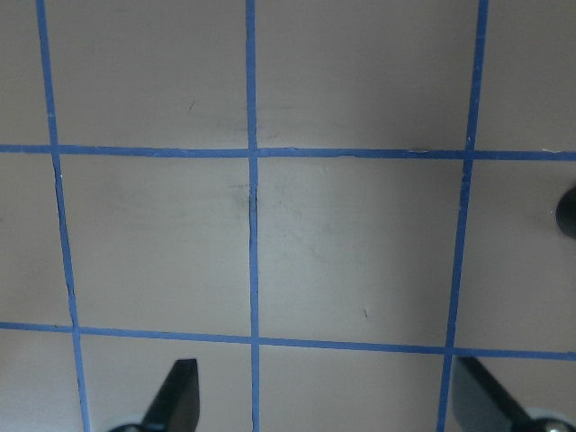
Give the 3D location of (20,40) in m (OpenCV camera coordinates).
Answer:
(-0.311, -0.201, 0.473)

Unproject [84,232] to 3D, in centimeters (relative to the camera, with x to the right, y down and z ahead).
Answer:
(-25.9, 2.2, 51.8)

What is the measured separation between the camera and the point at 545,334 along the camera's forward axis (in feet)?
1.62

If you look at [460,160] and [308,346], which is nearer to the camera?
[460,160]

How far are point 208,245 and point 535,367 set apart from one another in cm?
42.5

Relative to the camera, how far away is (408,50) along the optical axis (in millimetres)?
440

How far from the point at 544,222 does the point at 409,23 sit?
0.869 ft

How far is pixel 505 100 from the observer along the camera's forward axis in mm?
442

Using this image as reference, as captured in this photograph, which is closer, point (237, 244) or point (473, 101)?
point (473, 101)

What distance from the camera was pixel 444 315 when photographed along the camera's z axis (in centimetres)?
50.0

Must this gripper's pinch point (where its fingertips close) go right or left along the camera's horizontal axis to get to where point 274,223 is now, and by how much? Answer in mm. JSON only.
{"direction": "left", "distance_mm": 32}

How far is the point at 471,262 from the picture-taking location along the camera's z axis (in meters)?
0.48

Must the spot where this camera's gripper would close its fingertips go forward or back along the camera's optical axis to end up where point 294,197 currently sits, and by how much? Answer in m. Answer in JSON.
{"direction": "forward", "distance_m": 0.324}

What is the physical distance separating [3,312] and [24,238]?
0.12 m

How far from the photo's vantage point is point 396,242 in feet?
1.59

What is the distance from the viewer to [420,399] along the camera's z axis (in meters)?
0.53

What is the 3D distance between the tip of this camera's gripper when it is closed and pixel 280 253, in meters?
0.34

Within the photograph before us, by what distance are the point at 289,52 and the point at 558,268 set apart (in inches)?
15.34

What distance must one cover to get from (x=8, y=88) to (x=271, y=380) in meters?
0.48

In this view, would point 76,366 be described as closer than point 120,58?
No

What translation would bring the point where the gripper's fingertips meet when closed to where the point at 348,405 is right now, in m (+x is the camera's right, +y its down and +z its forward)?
(0.061, 0.187, 0.377)

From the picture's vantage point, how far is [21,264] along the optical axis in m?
0.54

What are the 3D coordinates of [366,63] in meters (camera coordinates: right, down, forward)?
(0.080, -0.163, 0.446)

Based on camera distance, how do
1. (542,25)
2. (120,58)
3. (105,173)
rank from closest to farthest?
(542,25) < (120,58) < (105,173)

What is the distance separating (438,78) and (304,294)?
0.29 metres

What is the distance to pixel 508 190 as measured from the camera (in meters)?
0.46

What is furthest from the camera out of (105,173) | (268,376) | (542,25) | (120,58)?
(268,376)
